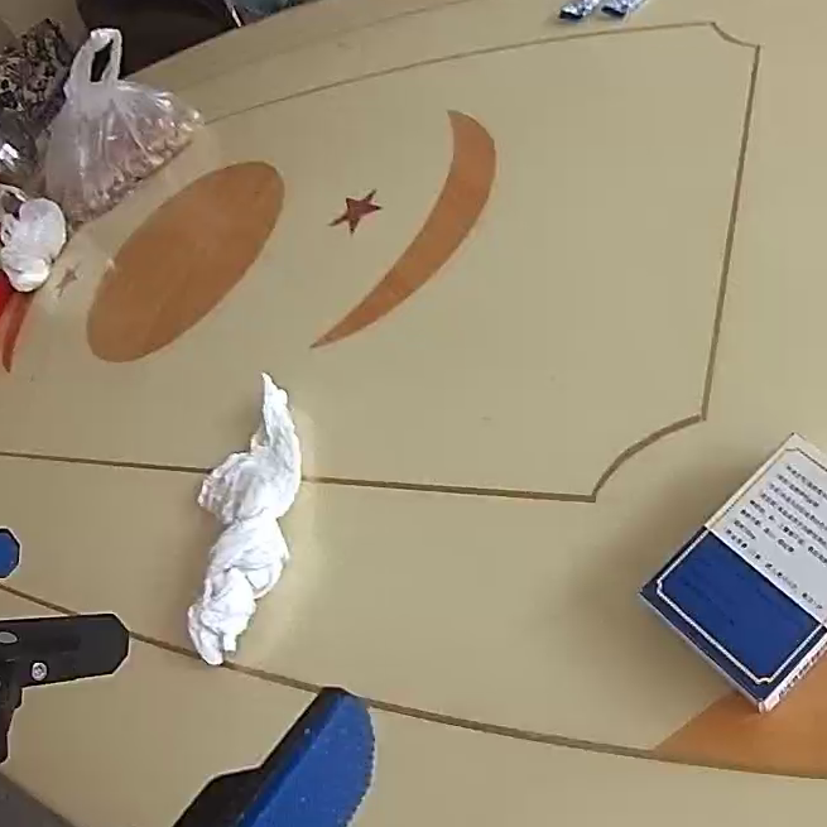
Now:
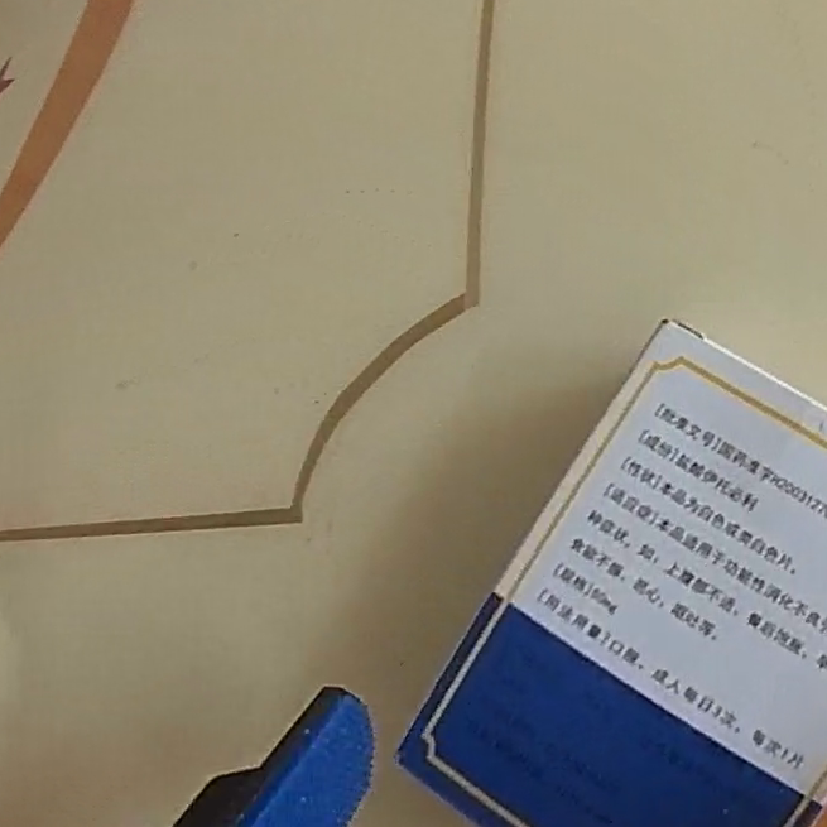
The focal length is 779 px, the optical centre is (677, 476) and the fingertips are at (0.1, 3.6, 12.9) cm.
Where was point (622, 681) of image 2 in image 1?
[751, 566]
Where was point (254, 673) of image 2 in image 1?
[549, 571]
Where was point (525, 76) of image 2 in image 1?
[741, 313]
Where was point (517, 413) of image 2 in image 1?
[719, 469]
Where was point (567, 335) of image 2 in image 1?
[747, 441]
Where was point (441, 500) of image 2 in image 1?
[674, 501]
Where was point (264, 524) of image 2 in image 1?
[572, 501]
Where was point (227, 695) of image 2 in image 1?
[527, 583]
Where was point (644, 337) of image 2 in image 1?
[783, 439]
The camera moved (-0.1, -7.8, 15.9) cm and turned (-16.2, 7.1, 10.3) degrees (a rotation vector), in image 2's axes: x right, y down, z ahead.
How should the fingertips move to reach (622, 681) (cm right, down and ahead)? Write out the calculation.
Same point in image 1: (751, 566)
Lens distortion: small
With the camera's turn undone = (751, 566) rotated by (16.2, -7.1, -10.3) degrees = (649, 339)
Shift in y = 339 − 681 = -342 px
Pixels from centre = 339 − 476 = -137 px
Depth = (focal length × move down − pixels from centre × move ahead) ÷ shift = (779 × (-7.8) − (-137) × 15.9) ÷ (-342) = (-6076.2 − (-2178.3)) ÷ (-342) = -3897.9 ÷ (-342) = 11.4 cm
Right of the camera = (x − centre x) × depth ÷ focal length = (622 − 677) × 11.4 ÷ 779 = -0.8 cm
Down from the camera = (y − centre y) × depth ÷ focal length = (681 − 476) × 11.4 ÷ 779 = 3.0 cm
Offset = (right, down, depth) − fingertips = (-0.8, 3.0, 11.4) − (0.1, 3.6, 12.9) = (-0.9, -0.6, -1.5) cm
Would closing now pinch that exact spot? yes
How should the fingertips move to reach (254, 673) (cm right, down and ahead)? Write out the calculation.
Same point in image 1: (549, 571)
Lens distortion: too large to triangulate
Estimated depth ≈ 14.4 cm
Right of the camera ≈ -9.0 cm
Down from the camera ≈ 4.2 cm
Offset = (right, down, depth) − fingertips = (-9.0, 4.2, 14.4) − (0.1, 3.6, 12.9) = (-9.1, 0.6, 1.5) cm
Would closing now pinch that exact spot? no
